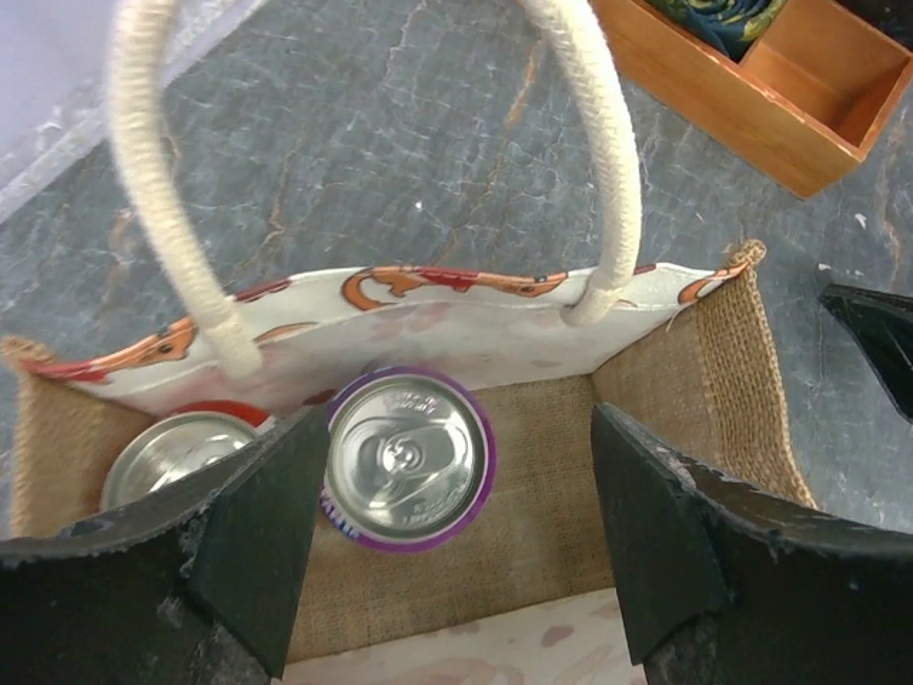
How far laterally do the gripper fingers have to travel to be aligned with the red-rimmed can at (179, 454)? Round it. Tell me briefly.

My estimate is 3 inches left.

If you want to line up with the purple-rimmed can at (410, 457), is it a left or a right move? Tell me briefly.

Easy: left.

